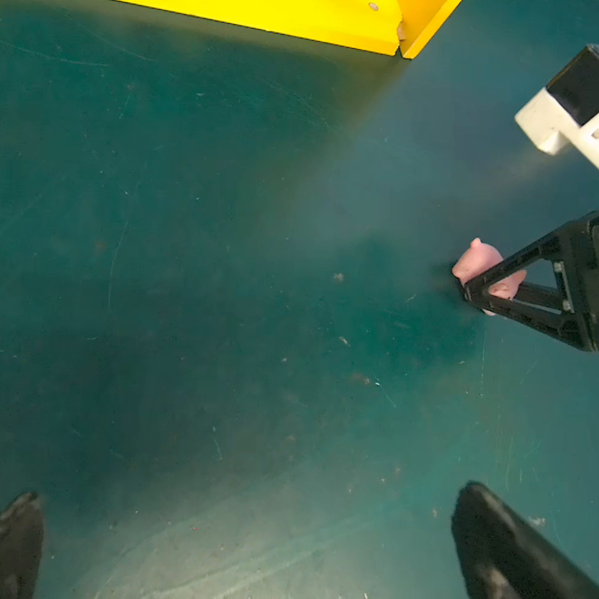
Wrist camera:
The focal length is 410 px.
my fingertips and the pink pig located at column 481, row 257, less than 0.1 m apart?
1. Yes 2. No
2
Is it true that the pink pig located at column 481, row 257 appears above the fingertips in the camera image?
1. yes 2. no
1
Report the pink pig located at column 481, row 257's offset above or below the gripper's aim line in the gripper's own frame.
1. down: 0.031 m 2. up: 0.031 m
1
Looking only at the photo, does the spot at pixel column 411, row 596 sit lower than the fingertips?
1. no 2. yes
2
